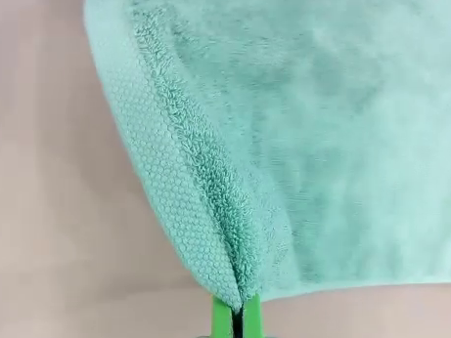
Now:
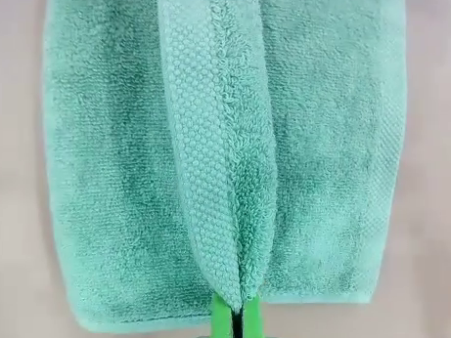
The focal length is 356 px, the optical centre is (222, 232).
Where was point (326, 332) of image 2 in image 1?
[441, 302]
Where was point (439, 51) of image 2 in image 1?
out of view
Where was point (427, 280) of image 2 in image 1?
out of view
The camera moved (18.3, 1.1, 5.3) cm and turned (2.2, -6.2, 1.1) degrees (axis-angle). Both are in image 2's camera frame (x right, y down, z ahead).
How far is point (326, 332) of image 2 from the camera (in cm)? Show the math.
Match in image 1: (441, 302)
Lens distortion: too large to triangulate
Depth by eye ≈ 22.2 cm
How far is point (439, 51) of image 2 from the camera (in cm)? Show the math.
Match in image 1: out of view, so can't triangulate
Depth by eye ≈ 17.1 cm
